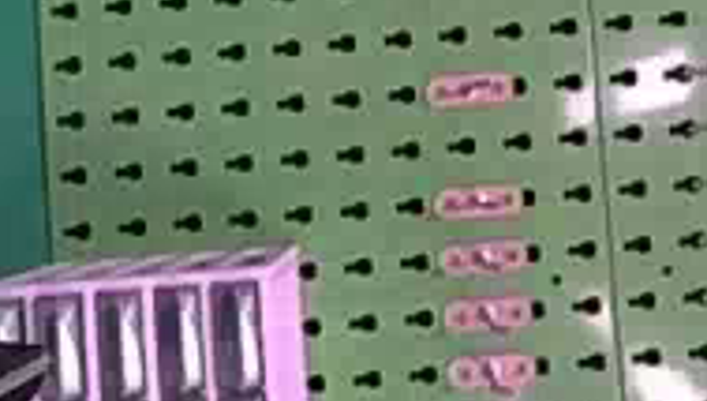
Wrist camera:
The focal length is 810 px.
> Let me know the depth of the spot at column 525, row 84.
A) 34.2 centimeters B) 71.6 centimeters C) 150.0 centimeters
B
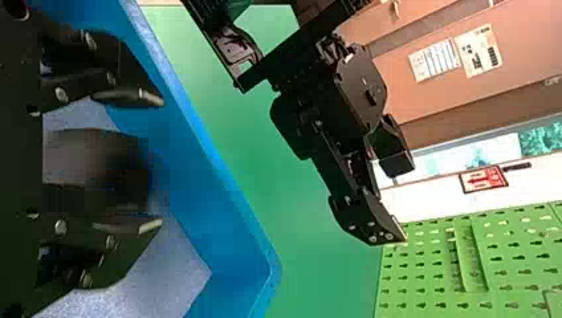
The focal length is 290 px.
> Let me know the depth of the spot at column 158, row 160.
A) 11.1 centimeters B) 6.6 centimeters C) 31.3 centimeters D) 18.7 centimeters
C
